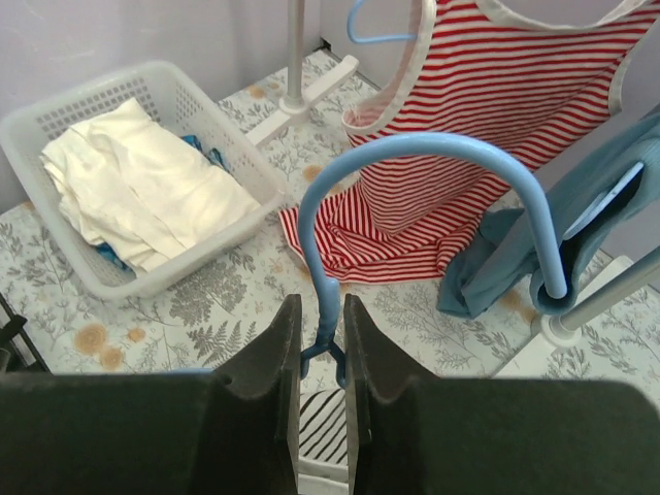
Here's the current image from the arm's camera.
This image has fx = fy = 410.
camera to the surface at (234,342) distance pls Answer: 52.9 cm.
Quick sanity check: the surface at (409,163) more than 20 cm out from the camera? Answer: Yes.
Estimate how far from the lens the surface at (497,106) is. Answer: 42.3 cm.
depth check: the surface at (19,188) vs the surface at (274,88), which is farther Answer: The surface at (274,88).
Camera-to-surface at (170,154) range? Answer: 61.8 cm.
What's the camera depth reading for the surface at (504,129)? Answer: 47.1 cm.
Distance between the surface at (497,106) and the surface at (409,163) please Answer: 10.8 cm.
